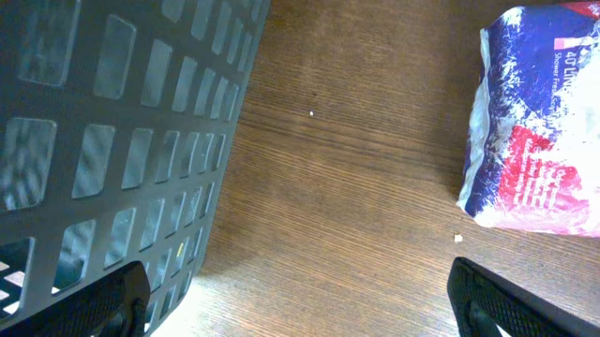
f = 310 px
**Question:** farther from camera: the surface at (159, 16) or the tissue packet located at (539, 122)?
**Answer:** the tissue packet located at (539, 122)

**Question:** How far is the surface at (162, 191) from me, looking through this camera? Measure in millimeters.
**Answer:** 161 mm

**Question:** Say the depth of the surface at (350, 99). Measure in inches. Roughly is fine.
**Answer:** 10 in

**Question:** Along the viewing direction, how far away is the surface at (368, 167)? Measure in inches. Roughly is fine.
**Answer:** 10 in

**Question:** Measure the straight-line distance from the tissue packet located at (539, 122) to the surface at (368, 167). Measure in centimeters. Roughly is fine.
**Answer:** 12 cm

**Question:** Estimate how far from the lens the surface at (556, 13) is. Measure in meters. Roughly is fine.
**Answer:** 0.17 m

